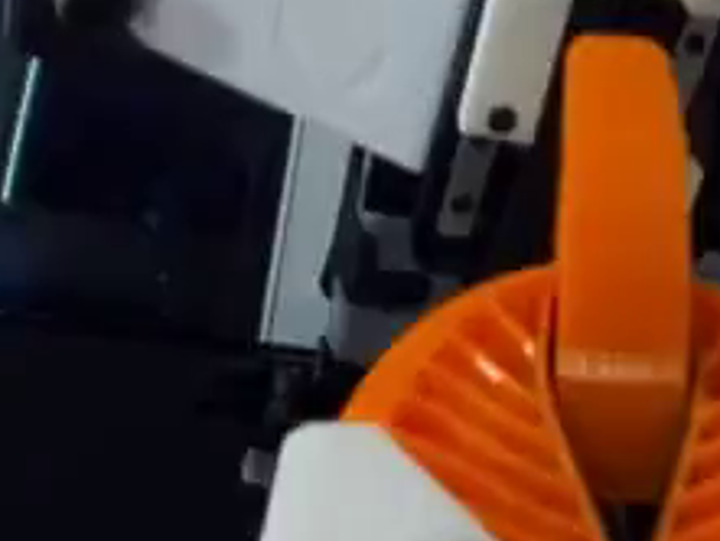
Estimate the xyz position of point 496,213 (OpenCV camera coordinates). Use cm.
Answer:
(3.6, -1.5, 31.3)

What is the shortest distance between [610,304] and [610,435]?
0.061 ft

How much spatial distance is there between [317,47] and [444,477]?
0.184 m

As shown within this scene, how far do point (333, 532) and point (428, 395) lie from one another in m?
0.030

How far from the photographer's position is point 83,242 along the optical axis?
9.209 feet

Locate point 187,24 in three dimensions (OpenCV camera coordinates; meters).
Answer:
(-0.044, -0.065, 0.335)

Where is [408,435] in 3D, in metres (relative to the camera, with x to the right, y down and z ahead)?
(0.007, 0.023, 0.166)

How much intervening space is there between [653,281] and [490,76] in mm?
133

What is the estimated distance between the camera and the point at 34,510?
5.231ft

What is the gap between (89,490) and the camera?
1.602 meters

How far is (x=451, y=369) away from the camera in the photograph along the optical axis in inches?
6.78

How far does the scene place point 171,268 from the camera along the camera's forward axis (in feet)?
9.168

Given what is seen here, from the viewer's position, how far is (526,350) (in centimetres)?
17.2

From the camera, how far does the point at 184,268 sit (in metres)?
2.796

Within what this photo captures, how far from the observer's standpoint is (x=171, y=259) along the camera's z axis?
280.1 centimetres

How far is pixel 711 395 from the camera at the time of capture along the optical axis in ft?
0.539
